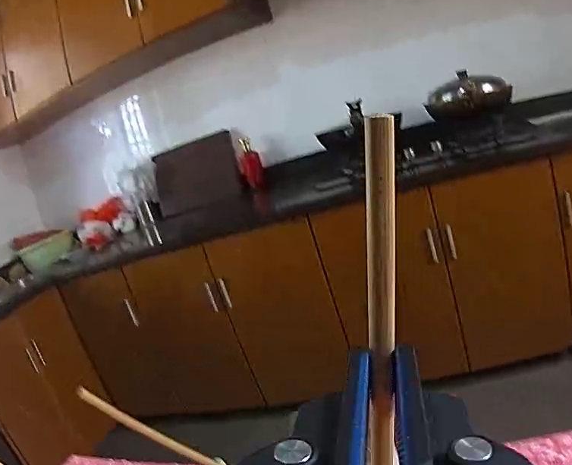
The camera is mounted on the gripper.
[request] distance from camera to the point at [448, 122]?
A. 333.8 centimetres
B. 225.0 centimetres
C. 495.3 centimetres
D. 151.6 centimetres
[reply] D
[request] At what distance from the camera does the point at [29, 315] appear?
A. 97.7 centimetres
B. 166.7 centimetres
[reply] B
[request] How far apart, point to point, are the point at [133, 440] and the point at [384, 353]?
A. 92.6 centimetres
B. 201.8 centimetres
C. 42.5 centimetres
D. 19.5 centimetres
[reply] B
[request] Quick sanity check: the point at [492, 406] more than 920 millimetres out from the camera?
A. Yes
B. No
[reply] A
